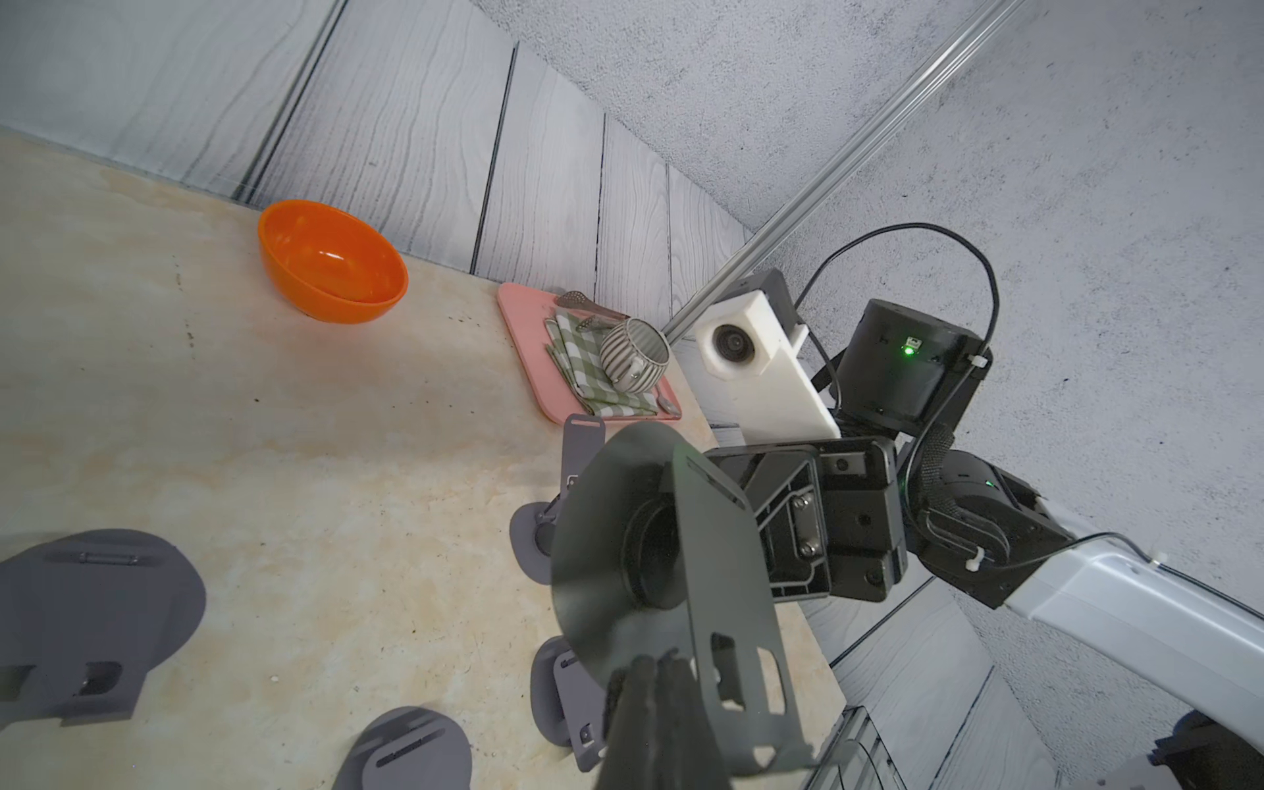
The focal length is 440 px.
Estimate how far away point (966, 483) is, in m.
0.253
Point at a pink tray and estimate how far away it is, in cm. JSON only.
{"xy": [528, 305], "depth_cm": 63.2}
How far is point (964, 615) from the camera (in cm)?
63.3
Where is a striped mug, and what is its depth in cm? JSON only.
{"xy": [634, 347], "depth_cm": 61.9}
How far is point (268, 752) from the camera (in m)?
0.251
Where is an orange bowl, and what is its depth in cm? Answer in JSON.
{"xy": [331, 261], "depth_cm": 41.5}
